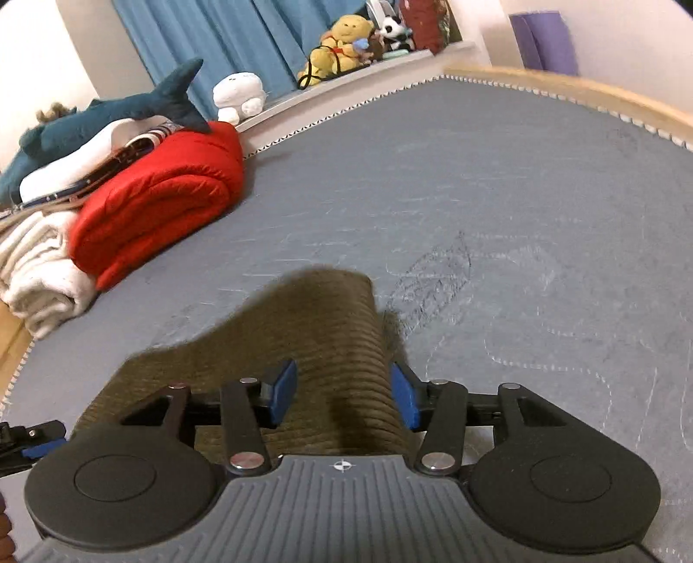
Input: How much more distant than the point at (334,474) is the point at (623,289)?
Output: 163 mm
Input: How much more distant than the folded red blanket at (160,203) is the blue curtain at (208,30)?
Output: 556 mm
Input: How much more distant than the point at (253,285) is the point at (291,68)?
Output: 1013 mm
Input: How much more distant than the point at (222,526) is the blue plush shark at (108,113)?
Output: 672 mm
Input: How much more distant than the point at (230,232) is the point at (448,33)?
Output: 267 mm
